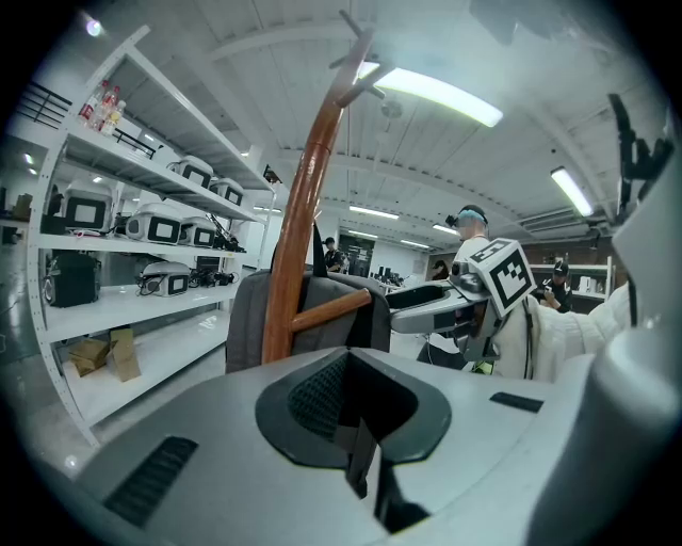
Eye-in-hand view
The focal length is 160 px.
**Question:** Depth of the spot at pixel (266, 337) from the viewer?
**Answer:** 0.15 metres

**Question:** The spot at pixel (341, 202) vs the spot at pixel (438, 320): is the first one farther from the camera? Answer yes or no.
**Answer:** yes

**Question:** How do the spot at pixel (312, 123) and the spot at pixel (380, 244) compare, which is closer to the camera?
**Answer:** the spot at pixel (312, 123)

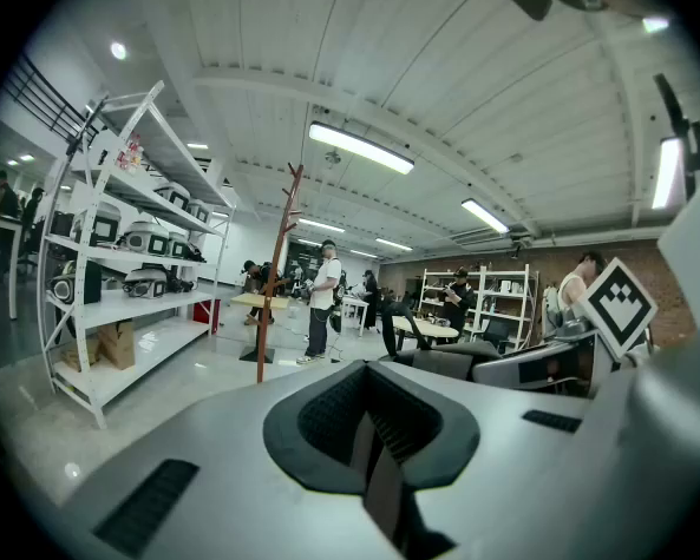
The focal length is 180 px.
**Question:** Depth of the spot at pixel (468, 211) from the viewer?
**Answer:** 2.85 metres

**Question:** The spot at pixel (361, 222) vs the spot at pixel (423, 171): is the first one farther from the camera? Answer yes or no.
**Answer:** yes

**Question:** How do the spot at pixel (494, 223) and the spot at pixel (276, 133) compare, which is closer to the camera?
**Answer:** the spot at pixel (276, 133)

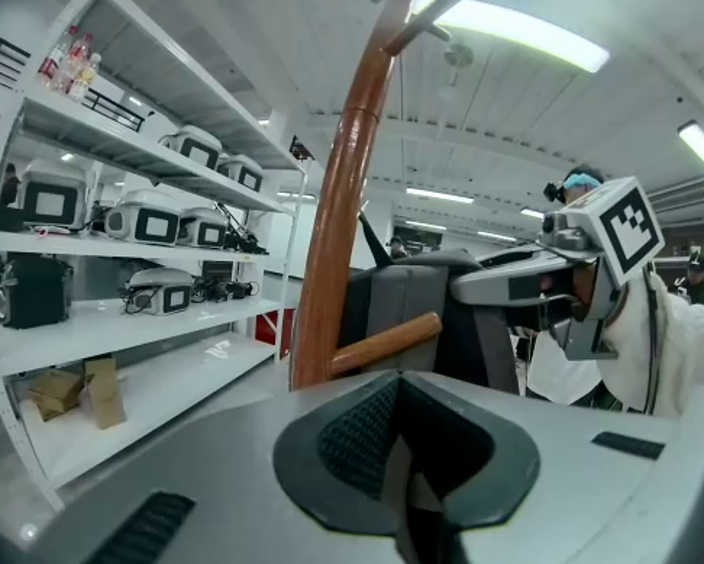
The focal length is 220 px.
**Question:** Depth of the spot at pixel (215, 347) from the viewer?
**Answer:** 1.83 metres

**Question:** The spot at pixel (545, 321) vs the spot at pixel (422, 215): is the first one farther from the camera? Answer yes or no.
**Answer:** no

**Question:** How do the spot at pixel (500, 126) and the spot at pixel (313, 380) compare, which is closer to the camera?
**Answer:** the spot at pixel (313, 380)

